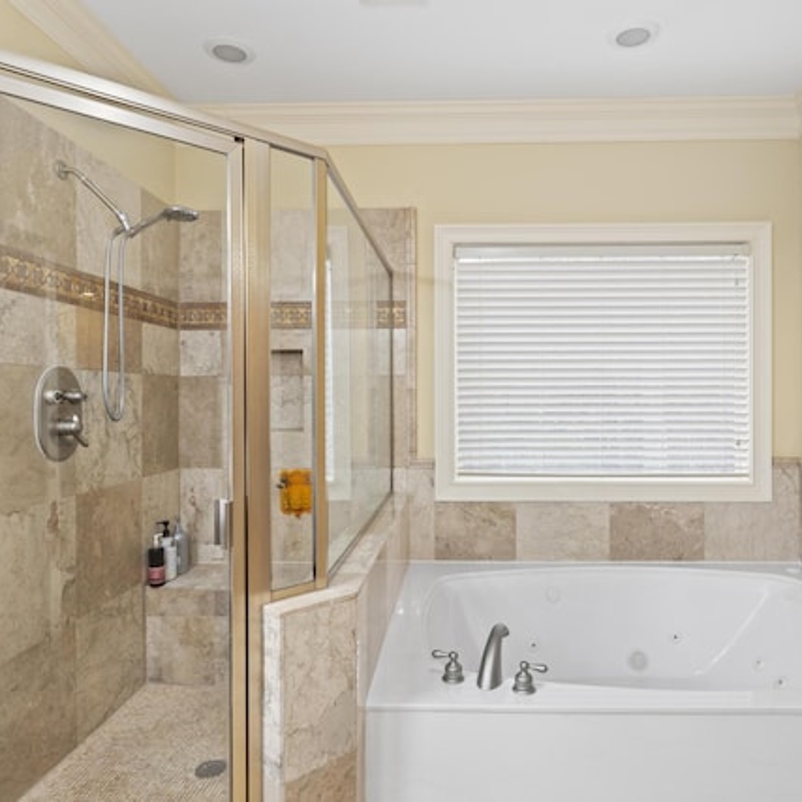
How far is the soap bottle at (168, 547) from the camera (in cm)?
140.0
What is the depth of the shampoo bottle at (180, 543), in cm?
139.6
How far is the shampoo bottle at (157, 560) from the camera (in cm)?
139.5
